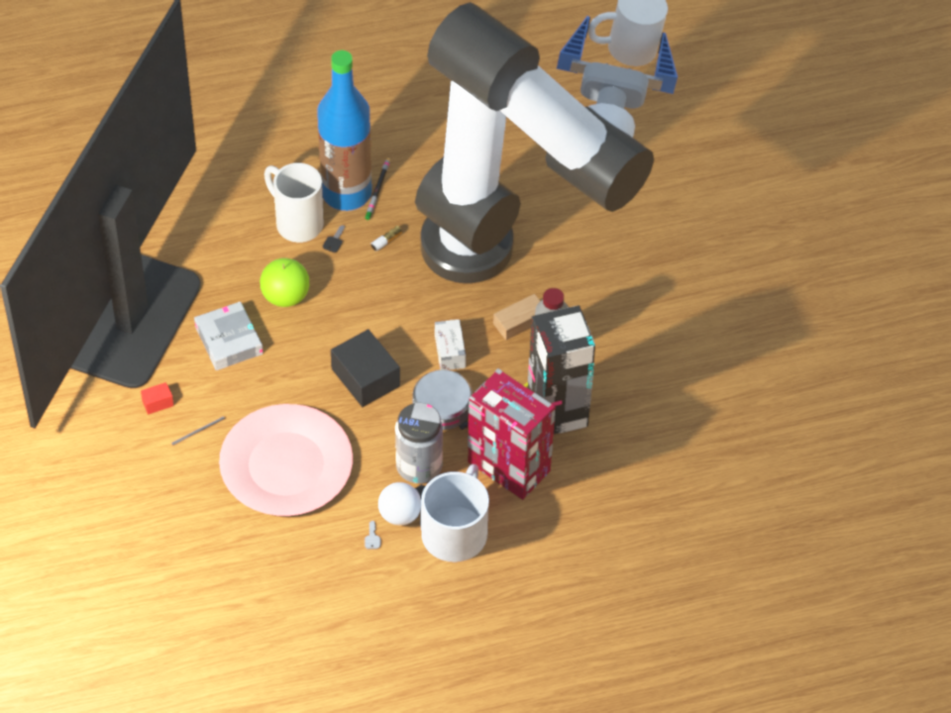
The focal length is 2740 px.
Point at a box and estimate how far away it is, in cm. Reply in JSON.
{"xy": [228, 336], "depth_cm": 392.3}
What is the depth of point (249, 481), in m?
3.80
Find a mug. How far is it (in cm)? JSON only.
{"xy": [455, 515], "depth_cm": 378.2}
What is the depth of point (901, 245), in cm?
407.0
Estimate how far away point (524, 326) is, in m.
3.96
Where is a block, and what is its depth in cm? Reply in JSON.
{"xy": [157, 398], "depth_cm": 385.7}
